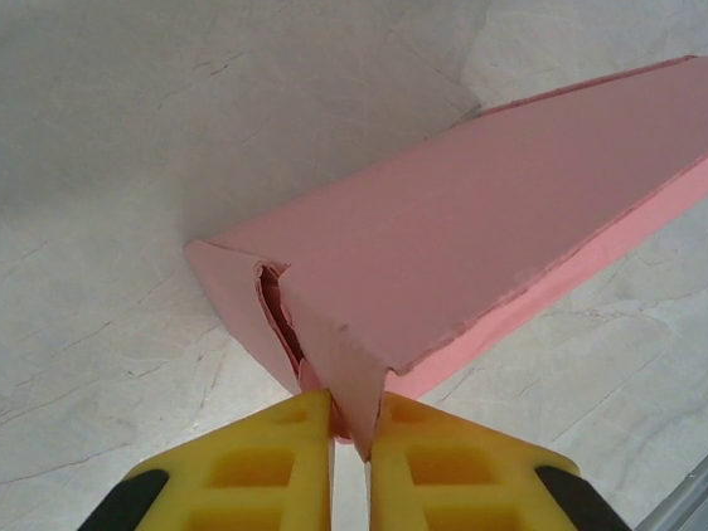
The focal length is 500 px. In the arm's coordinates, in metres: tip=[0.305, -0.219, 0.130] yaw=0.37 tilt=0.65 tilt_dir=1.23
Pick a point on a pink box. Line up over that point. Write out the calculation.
Pink box: pixel (378, 282)
Spot straight below the gripper: (225, 330)
Offset right in the picture ≈ 0.003 m
Offset up in the picture ≈ 0.026 m
Picture right, in the arm's axes = (cos(yaw), sin(yaw)) = (cos(0.37), sin(0.37)) = (0.932, 0.362)
Picture up, in the arm's axes = (-sin(yaw), cos(yaw)) = (-0.362, 0.932)
Move = offset right × picture right + offset up × picture up = 0.003 × (0.932, 0.362) + 0.026 × (-0.362, 0.932) = (-0.007, 0.025) m
Goal = tip + move = (0.305, -0.219) + (-0.007, 0.025) = (0.298, -0.194) m
Distance to move = √((-0.007)² + 0.025²) = 0.026 m
Already lined up (within 0.02 m)? 0.026 ≥ 0.02, so no
